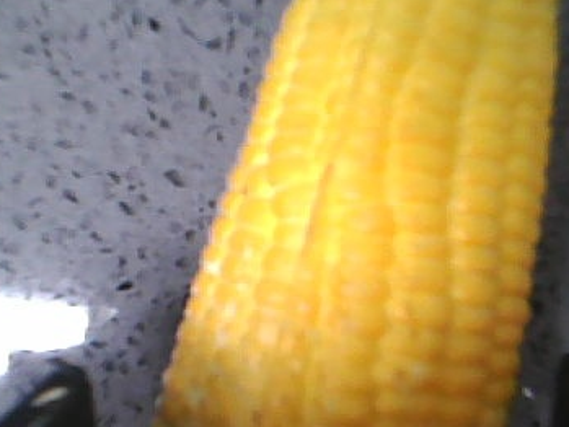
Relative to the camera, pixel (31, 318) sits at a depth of 142 millimetres.
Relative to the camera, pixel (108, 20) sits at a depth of 141 millimetres.
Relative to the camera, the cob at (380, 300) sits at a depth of 98 millimetres.
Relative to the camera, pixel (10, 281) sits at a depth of 141 millimetres.
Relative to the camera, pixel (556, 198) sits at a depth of 145 millimetres.
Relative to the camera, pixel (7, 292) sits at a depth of 141 millimetres.
